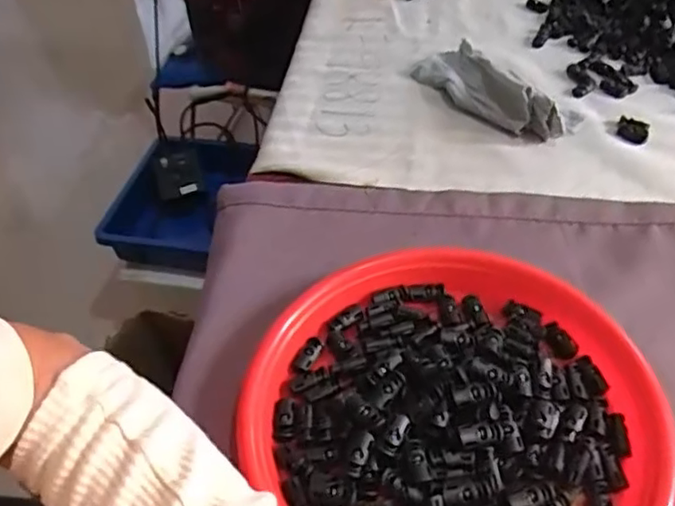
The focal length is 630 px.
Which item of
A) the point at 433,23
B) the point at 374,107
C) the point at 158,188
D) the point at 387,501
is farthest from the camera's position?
the point at 158,188

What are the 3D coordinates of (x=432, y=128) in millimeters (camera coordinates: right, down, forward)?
(94, -124, 625)

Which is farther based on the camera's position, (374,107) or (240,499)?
(374,107)

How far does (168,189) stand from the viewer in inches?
40.02

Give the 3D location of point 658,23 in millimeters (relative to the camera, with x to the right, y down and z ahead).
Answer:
(352, -252, 690)

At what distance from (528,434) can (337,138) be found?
13.79 inches

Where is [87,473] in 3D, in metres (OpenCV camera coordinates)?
(-0.107, 0.095, 0.270)

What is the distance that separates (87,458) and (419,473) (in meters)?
0.192

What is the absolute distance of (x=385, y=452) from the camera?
38.2cm

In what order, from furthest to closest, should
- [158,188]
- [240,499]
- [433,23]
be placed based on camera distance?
[158,188] → [433,23] → [240,499]

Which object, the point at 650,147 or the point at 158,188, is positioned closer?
the point at 650,147

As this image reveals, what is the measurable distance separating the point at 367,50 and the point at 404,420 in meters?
0.489

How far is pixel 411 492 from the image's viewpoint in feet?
1.213

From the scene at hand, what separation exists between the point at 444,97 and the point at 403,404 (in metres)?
0.372

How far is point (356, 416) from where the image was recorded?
15.59 inches

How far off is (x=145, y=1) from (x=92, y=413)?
261.5 cm

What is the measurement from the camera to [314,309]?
0.454m

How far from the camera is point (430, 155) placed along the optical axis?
0.597m

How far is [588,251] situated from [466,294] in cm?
11.2

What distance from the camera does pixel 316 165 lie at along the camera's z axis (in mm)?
597

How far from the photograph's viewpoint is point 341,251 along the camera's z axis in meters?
0.534

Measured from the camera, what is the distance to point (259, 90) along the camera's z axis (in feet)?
3.684

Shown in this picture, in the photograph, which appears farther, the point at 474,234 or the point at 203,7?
the point at 203,7
